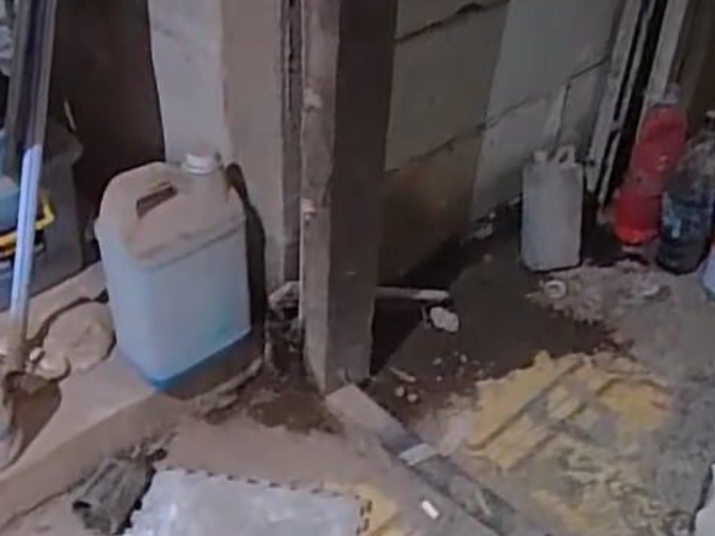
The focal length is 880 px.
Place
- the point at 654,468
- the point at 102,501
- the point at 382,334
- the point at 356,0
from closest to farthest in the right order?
the point at 356,0 < the point at 102,501 < the point at 654,468 < the point at 382,334

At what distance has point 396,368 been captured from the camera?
135.9cm

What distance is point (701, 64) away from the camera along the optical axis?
1.477m

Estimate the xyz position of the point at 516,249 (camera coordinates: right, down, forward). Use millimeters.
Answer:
(286, -34, 1580)

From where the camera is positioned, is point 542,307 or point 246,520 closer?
point 246,520

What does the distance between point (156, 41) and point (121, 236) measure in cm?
29.2

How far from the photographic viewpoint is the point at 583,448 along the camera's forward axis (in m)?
1.289

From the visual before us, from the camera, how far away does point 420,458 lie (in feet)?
4.054

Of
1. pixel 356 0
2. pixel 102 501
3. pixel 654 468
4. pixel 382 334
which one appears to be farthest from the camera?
pixel 382 334

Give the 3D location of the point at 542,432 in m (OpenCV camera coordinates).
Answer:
(0.277, 0.245, 1.308)

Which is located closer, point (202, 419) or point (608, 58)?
point (202, 419)

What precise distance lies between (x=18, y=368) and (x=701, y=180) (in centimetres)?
112.7

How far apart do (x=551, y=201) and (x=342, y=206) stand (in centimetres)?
59.6

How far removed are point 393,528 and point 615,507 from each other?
0.311 meters

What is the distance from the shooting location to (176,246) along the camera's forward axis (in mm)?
1088

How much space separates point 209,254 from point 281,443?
1.052 ft

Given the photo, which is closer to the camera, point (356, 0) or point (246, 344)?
point (356, 0)

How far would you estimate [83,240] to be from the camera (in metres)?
1.317

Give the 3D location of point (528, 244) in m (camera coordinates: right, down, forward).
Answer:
(0.312, -0.042, 1.605)

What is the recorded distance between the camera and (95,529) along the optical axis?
3.682ft

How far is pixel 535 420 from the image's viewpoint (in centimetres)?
132.3

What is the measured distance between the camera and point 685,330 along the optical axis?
1420mm

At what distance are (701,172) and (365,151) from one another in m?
0.726
